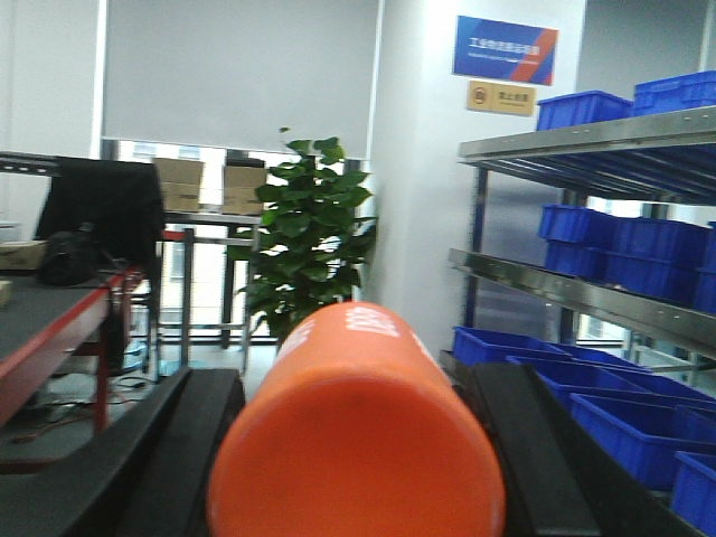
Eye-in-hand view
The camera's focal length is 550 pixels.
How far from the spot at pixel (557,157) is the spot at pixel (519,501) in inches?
83.3 inches
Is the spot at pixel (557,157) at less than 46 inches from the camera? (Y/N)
N
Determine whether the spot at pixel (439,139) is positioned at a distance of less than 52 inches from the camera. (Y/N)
N
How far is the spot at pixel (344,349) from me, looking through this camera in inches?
3.6 inches
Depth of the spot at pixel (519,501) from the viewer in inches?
3.0 inches
